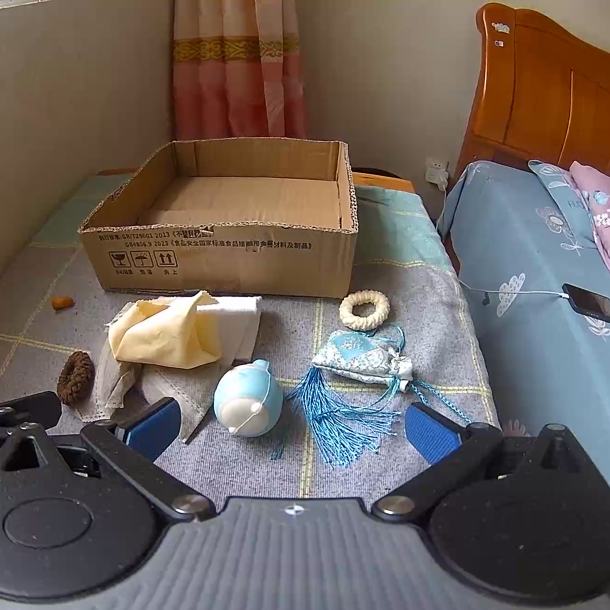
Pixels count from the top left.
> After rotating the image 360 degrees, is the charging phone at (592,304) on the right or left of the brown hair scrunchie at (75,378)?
right
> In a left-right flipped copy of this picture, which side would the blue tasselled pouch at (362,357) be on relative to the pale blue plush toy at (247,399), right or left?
left
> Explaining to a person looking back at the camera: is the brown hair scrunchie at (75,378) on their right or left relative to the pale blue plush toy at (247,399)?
right
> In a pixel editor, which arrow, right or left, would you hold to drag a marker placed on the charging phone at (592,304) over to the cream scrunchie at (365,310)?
left
